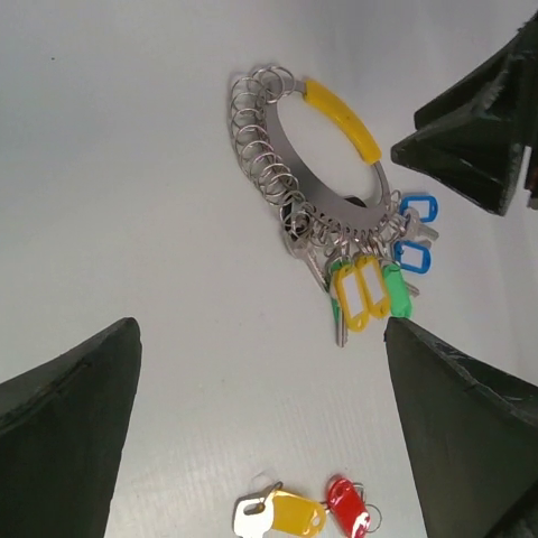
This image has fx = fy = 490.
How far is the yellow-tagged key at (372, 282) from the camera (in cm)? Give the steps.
Physical size ≈ 4.8 cm
Endpoints: (365, 255), (382, 317)
Size in pixels = √((382 - 365)² + (317 - 255)²) = 64 px
Distance from the camera = focal length · physical size / size in pixels = 490 · 4.8 / 64 = 36.8 cm
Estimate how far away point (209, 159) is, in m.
0.275
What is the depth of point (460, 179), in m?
0.284
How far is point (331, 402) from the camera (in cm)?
32.2
